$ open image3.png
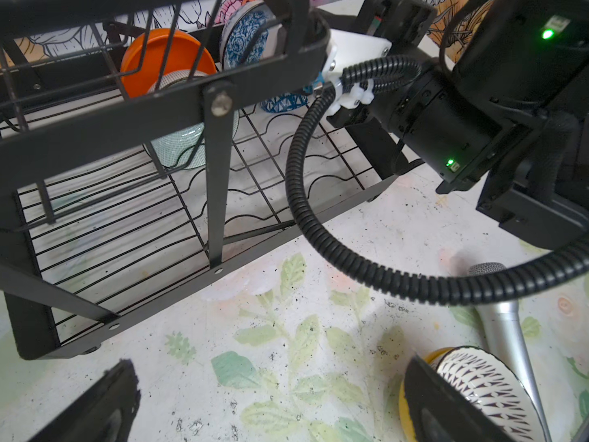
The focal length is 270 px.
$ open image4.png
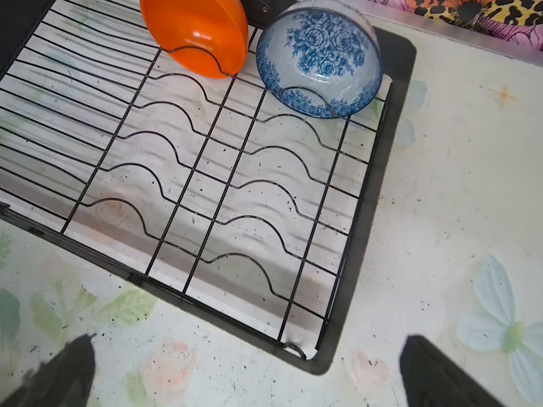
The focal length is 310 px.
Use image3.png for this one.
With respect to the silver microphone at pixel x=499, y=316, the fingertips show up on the left side of the frame.
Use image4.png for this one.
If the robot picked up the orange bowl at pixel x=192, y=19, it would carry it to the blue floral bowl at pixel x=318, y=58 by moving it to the right in the frame.
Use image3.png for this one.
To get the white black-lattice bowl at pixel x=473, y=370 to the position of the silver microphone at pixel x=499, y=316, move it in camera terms 0.064 m right, 0.034 m up and 0.045 m forward.
